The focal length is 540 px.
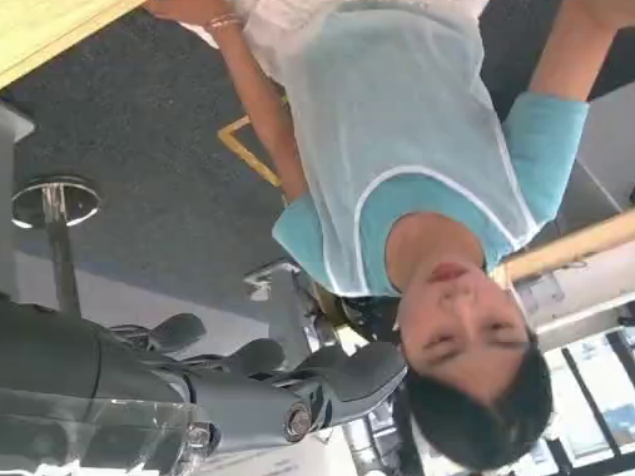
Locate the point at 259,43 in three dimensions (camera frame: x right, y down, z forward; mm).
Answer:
(-94, -315, 862)

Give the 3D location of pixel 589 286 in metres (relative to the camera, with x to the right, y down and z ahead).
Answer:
(1.327, 0.235, 2.775)

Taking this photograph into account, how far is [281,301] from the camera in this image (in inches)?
148.69

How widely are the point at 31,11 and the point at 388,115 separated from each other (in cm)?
44.9

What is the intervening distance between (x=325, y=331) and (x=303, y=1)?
1410 millimetres

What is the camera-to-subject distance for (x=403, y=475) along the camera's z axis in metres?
1.823

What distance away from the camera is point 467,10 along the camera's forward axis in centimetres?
85.9

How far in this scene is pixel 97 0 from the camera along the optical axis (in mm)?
535

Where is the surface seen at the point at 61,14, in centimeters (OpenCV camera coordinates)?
(-26.6, -23.3, 53.4)

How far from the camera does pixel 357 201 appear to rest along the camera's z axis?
2.407 ft

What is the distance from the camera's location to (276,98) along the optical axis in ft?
2.838

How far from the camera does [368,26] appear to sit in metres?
0.792

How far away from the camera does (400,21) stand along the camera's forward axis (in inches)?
31.03

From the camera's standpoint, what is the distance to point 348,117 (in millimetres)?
756
